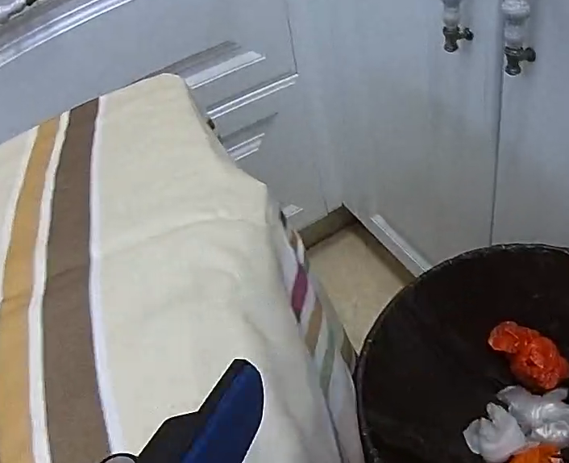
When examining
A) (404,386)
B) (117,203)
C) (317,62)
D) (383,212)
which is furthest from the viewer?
(383,212)

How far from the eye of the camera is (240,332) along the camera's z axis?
18.5 centimetres

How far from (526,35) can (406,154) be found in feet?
1.013

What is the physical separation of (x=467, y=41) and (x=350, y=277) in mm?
612

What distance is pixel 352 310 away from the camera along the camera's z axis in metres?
0.918

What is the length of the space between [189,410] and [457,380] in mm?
302

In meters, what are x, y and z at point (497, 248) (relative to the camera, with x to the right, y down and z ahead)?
(0.181, 0.015, 0.398)

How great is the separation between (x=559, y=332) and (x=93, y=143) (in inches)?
17.24

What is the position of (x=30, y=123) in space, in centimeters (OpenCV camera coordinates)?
(-36.8, -14.4, 62.4)

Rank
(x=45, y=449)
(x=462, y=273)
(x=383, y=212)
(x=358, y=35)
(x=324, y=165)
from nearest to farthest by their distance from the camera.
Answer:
(x=45, y=449) < (x=462, y=273) < (x=358, y=35) < (x=383, y=212) < (x=324, y=165)

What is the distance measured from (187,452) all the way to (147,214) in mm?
180

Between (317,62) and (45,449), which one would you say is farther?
(317,62)

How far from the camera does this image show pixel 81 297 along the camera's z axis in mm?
220

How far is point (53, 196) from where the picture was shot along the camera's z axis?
0.295m

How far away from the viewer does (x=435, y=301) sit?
0.399 meters

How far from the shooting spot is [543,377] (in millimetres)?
391

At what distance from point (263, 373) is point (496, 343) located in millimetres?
315

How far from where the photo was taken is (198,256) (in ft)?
0.721

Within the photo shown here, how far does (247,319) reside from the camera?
19.1 cm

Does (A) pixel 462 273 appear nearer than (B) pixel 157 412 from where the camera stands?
No

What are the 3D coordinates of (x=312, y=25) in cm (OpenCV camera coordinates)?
(2.9, -31.6, 72.5)

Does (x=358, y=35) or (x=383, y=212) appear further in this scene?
(x=383, y=212)

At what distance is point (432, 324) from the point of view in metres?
0.397
